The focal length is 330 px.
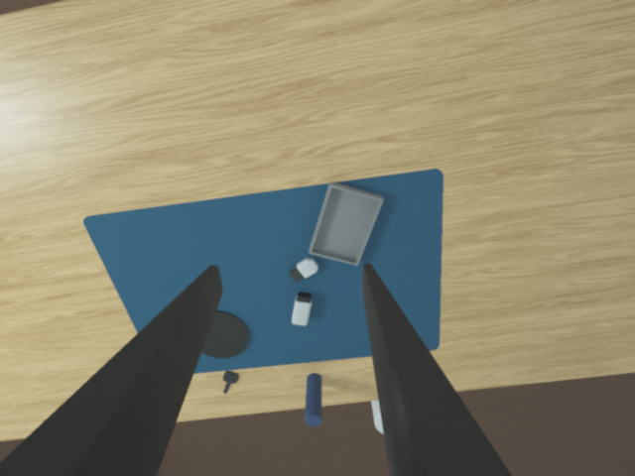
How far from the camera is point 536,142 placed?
1.296 ft

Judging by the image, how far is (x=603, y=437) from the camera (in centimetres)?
190.6

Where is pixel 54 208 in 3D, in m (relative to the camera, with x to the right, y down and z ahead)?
(-0.352, -0.039, 0.439)

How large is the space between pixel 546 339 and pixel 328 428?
5.531 ft

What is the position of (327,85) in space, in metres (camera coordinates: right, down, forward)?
(0.012, -0.172, 0.370)

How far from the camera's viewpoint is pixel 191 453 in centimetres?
201.3

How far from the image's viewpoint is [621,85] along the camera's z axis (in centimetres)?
36.7

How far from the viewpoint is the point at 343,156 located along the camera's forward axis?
405 mm

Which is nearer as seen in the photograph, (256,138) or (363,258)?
(256,138)

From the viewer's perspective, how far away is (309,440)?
194.7cm

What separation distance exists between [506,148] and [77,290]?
627mm

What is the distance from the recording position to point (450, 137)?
15.49 inches

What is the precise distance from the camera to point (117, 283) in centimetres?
48.9

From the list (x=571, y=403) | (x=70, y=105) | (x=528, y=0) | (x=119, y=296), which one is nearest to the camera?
(x=528, y=0)

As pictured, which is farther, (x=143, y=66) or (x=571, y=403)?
(x=571, y=403)

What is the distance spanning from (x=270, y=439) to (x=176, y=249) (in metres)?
1.896

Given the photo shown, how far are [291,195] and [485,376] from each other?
18.04 inches
